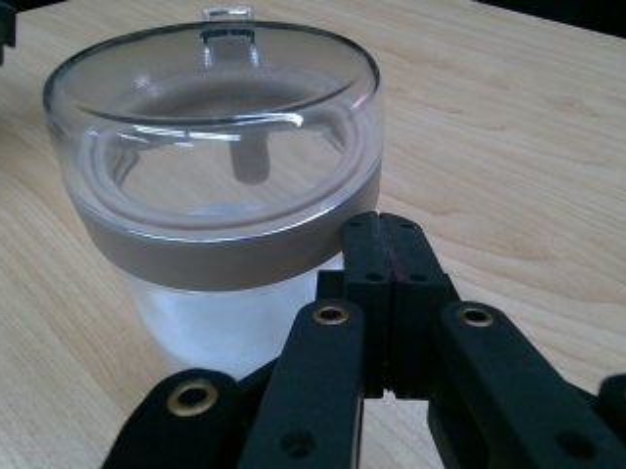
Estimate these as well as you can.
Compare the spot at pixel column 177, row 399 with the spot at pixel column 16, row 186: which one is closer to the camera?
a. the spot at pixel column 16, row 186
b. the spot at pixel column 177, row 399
b
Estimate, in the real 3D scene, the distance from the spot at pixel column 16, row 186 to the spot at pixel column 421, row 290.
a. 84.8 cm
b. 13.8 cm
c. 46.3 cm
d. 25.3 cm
d
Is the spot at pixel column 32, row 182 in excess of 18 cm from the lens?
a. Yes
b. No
a
